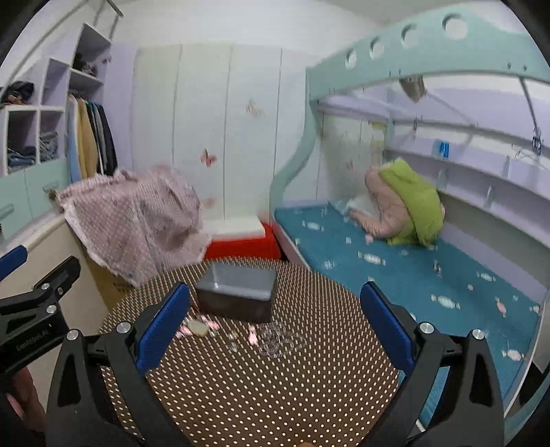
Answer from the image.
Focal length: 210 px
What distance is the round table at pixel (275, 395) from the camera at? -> About 22.8 cm.
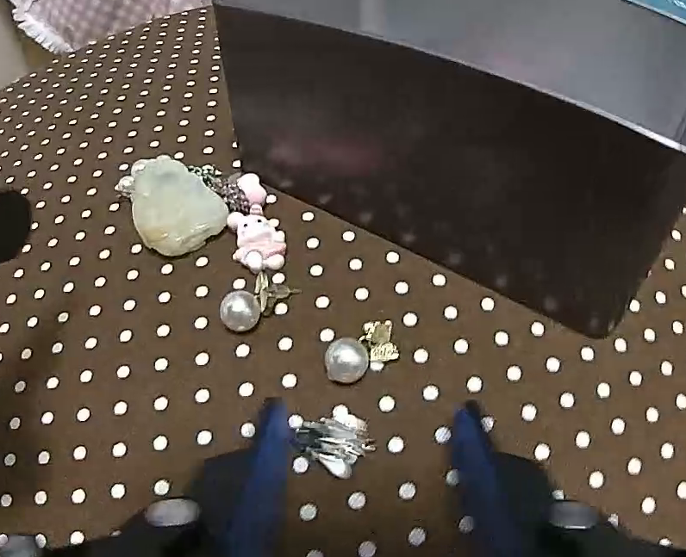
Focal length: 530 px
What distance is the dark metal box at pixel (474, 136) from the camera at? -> About 12.2 cm.
